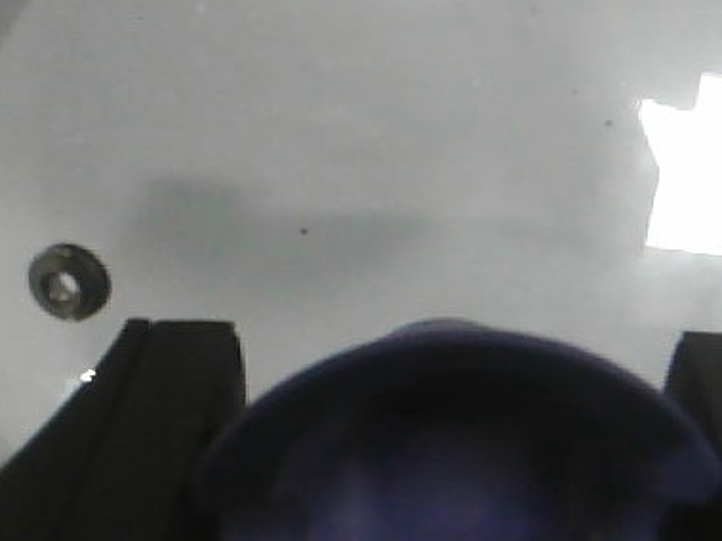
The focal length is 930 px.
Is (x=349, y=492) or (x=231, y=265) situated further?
(x=231, y=265)

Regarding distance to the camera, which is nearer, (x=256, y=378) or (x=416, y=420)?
(x=416, y=420)

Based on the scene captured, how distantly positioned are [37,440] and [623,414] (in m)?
0.054

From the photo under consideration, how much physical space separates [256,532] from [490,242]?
0.250 feet

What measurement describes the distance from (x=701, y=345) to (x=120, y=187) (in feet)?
0.292

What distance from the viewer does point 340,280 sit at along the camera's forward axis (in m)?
0.156

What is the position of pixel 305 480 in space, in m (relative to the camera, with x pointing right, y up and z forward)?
(-0.005, -0.020, 0.092)

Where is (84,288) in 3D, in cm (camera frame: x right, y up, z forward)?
(-4.4, -0.3, 15.5)

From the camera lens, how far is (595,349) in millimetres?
162

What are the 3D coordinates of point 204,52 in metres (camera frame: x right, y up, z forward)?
(-0.023, 0.032, 0.136)

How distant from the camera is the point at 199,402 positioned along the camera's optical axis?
9.5 centimetres

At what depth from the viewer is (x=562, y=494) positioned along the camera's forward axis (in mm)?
92

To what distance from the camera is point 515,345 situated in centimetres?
8.2

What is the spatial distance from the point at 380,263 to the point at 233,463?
0.231 ft

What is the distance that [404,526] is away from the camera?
9.3cm

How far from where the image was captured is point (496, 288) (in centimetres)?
15.7

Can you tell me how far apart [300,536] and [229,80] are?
0.073 metres

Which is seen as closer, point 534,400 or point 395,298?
point 534,400

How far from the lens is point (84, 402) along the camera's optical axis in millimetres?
95

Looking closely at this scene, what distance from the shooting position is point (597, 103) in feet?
0.460
